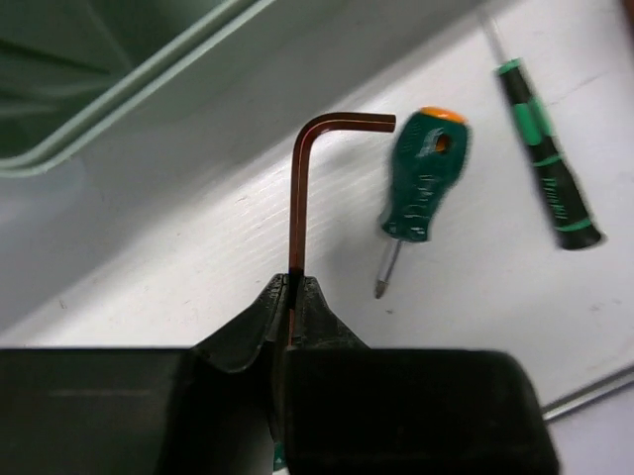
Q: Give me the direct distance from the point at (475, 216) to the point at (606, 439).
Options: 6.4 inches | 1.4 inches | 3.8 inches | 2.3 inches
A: 6.4 inches
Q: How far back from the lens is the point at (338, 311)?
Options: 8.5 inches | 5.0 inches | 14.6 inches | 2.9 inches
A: 8.5 inches
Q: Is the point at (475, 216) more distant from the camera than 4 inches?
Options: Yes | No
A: Yes
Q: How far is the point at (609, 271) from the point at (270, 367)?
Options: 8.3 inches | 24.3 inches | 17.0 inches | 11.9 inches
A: 8.3 inches
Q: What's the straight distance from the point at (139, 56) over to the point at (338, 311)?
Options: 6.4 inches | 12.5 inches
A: 6.4 inches
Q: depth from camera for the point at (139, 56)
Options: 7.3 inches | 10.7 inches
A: 7.3 inches
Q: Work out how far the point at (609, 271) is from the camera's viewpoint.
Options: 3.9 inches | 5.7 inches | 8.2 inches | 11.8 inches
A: 8.2 inches
